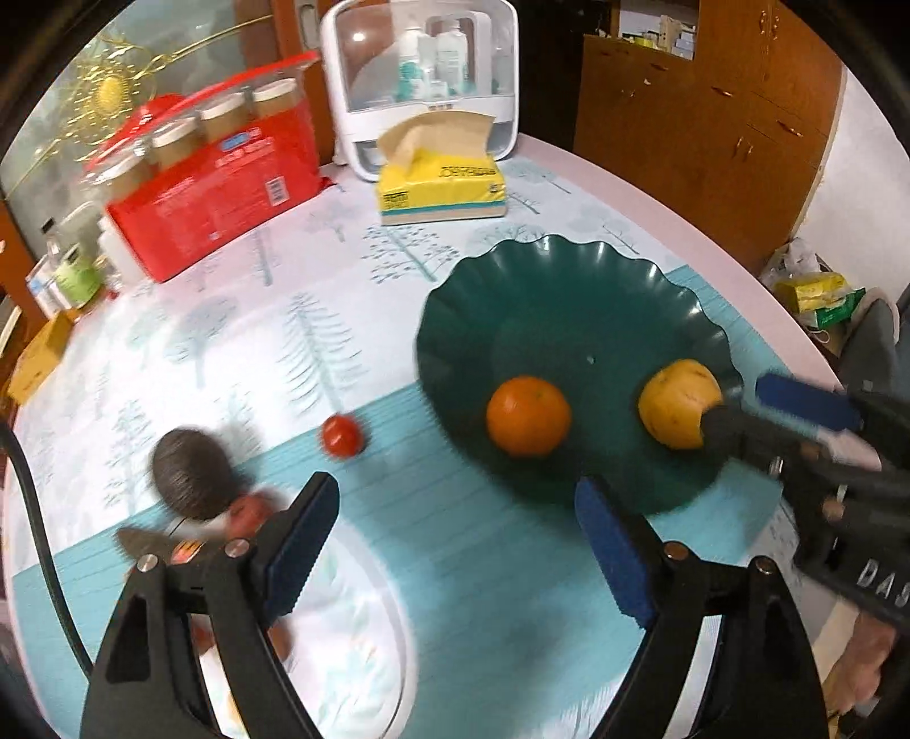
Input: Can you tell me whether the tomato located at (342, 440) or the orange located at (529, 416) is smaller in real life?
A. the orange
B. the tomato
Output: B.
Input: Which way does the tomato located at (342, 440) have to go in the picture to reach the green scalloped dish located at (589, 319)? Up or down?
A. down
B. up
Output: B.
Input: In terms of the image's left and right, which way does the orange located at (529, 416) go to reach the tomato located at (342, 440)?
A. left
B. right
Output: A.
Input: Seen from the wrist camera, is moving the green scalloped dish located at (589, 319) toward the tomato located at (342, 440) a move to the right or to the left?
A. right
B. left
Output: B.
